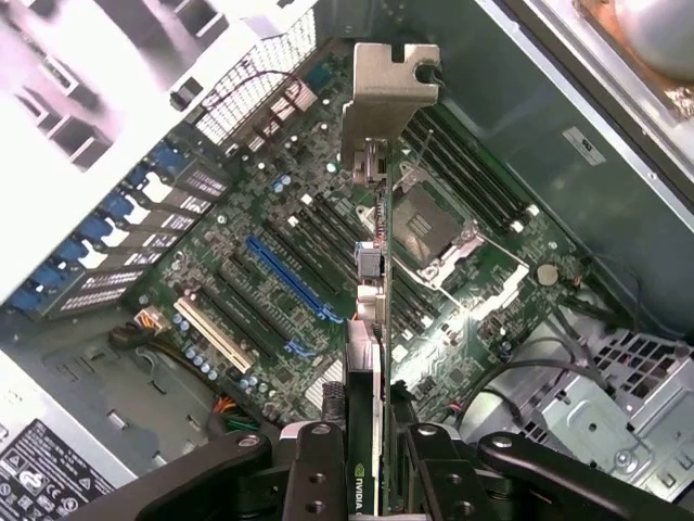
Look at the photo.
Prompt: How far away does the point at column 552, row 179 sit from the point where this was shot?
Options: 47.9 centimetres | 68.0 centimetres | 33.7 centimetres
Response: 33.7 centimetres

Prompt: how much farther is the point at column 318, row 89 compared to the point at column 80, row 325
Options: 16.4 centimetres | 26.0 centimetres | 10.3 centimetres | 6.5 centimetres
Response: 6.5 centimetres

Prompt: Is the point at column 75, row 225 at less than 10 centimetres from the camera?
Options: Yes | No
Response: No

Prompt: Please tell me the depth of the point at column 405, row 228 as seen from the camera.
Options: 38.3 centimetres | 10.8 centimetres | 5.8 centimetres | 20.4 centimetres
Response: 38.3 centimetres

